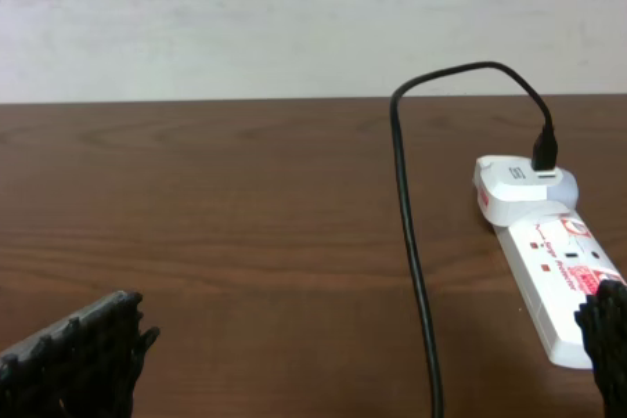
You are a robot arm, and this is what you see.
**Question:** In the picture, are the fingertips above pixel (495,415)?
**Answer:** yes

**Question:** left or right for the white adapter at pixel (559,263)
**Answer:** right

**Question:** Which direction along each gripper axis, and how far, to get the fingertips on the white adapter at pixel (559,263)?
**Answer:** 13.9 cm to the right, 11.3 cm down and 17.6 cm forward

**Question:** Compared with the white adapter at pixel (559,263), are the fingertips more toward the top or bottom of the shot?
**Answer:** bottom

